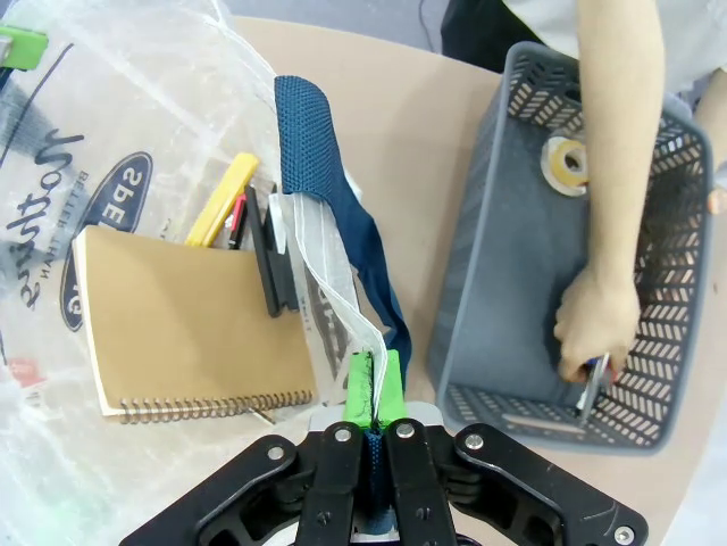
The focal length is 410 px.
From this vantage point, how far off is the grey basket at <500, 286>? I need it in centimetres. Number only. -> 41.0
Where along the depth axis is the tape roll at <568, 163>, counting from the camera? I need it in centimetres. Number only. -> 39.5
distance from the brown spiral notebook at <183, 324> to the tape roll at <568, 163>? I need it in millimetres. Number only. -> 402
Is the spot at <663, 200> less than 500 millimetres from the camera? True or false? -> true
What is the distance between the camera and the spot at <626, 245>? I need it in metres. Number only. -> 0.296
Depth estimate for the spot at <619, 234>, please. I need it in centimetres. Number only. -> 29.4
